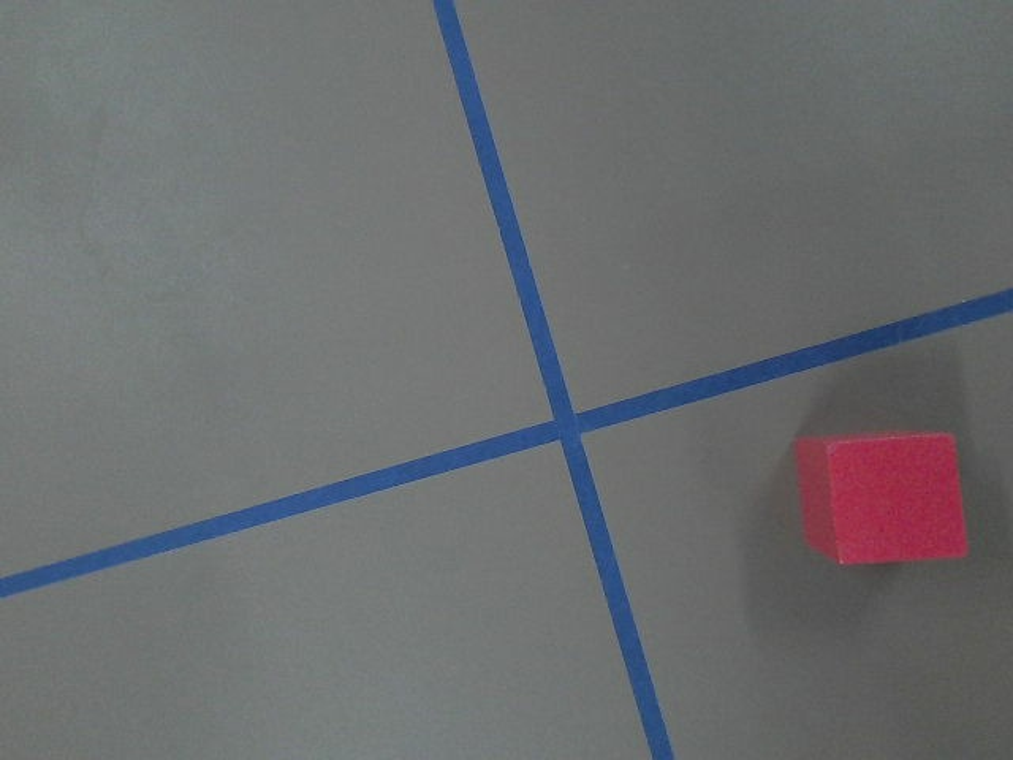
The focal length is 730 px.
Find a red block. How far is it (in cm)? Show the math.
Pixel: (880, 491)
Edge pixels: (803, 502), (959, 493)
Size in the image = √((959 − 803)² + (502 − 493)²) = 156 px
Real size ≈ 6.2 cm
Depth = focal length × real size / size in the image = 730 × 6.2 / 156 = 29.0 cm
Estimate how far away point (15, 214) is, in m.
0.397
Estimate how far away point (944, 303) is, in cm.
34.0
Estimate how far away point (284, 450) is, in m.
0.377
